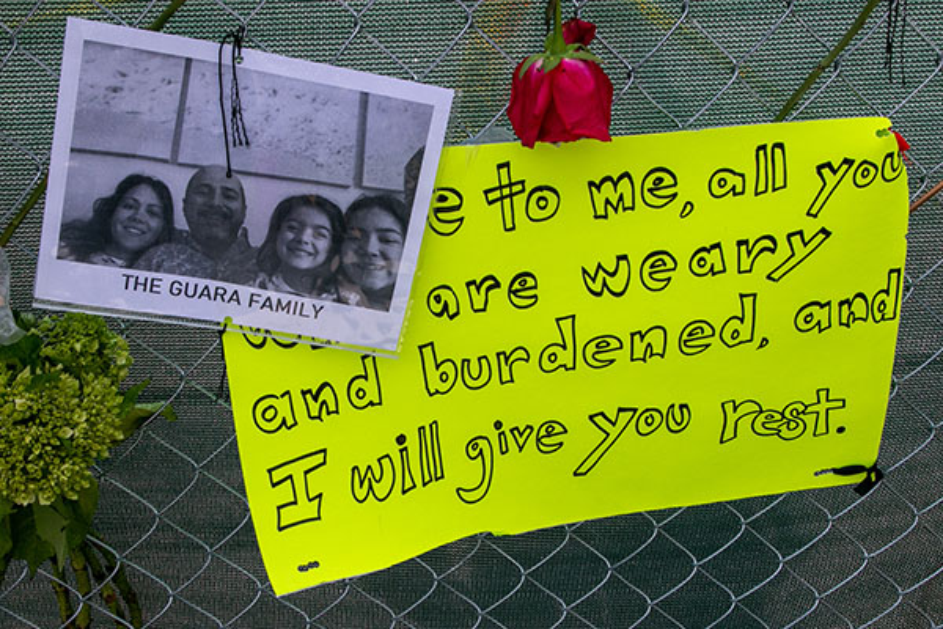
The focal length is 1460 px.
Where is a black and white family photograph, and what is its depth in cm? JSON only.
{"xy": [234, 187], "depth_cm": 106.3}
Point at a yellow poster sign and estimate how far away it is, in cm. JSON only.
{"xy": [593, 345], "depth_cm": 117.3}
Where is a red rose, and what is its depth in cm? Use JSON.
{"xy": [561, 90], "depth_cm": 100.0}
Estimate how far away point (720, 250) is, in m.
1.166
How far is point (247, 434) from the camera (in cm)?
113.8
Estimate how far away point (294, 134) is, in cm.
106.0
